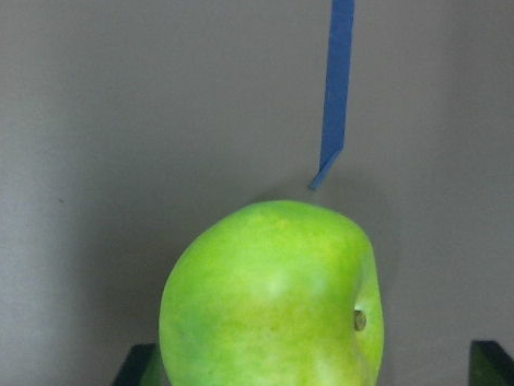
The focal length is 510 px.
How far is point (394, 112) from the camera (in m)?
0.219
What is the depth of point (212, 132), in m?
0.217
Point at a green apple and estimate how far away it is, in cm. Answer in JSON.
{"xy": [272, 316], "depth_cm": 15.7}
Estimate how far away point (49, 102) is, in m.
0.213
